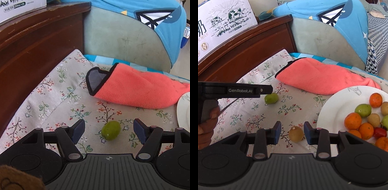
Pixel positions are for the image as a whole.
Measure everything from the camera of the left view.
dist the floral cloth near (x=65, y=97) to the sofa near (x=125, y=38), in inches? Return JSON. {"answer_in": 9.9}
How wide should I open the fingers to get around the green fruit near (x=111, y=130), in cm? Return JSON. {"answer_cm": 3.6}
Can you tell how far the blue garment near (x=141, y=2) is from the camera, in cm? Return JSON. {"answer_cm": 25.3}
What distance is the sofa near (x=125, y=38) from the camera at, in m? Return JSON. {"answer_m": 0.346}
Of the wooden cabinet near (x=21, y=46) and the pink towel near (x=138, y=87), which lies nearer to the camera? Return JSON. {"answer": "wooden cabinet"}
